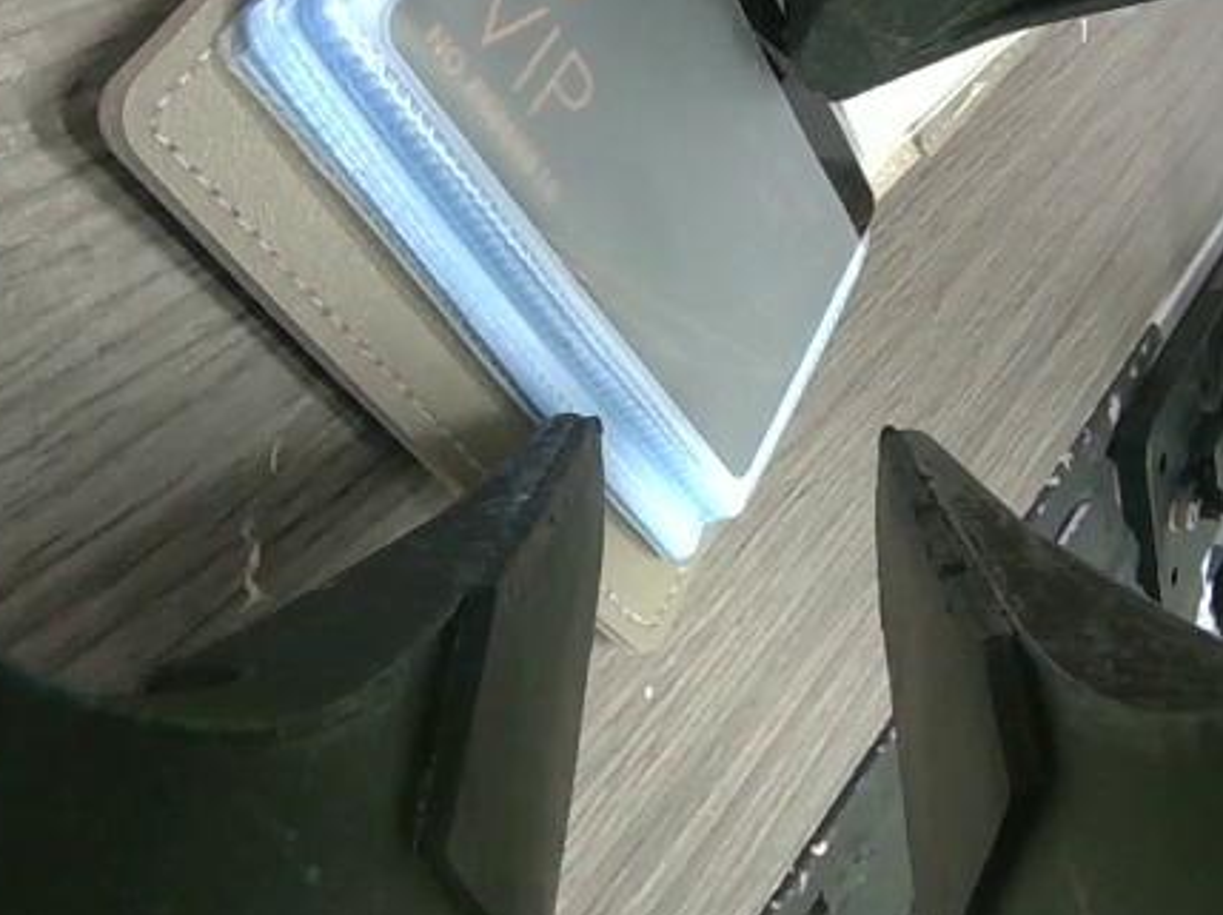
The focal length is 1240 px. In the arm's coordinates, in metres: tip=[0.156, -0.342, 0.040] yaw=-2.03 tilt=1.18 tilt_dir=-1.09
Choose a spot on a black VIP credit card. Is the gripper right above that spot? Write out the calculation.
Black VIP credit card: pixel (574, 38)
Going straight down, the gripper lands at: (650, 439)
Error right in the picture ≈ -0.016 m
Error up in the picture ≈ 0.048 m
Picture right, in the arm's axes = (cos(yaw), sin(yaw)) = (cos(-2.03), sin(-2.03)) = (-0.443, -0.896)
Picture up, in the arm's axes = (-sin(yaw), cos(yaw)) = (0.896, -0.443)
Move = error right · picture right + error up · picture up = -0.016 · (-0.443, -0.896) + 0.048 · (0.896, -0.443) = (0.050, -0.007) m
Goal = tip + move = (0.156, -0.342) + (0.050, -0.007) = (0.206, -0.349) m
Length of the move = √(0.050² + (-0.007)²) = 0.050 m
Lined up (within 0.02 m)? 0.050 ≥ 0.02, so no
